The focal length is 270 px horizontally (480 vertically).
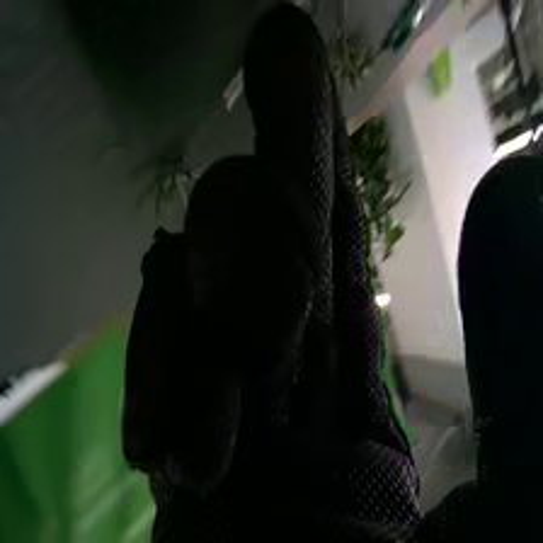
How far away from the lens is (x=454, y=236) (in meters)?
2.50

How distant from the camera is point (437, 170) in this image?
8.096 feet

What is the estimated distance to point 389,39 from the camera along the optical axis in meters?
0.20

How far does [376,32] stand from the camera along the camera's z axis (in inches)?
7.34

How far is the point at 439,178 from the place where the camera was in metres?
2.47

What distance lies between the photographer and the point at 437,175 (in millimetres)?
2466

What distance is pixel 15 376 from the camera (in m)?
0.23

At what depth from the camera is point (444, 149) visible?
2.50 metres

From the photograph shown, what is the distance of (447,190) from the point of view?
2491 mm
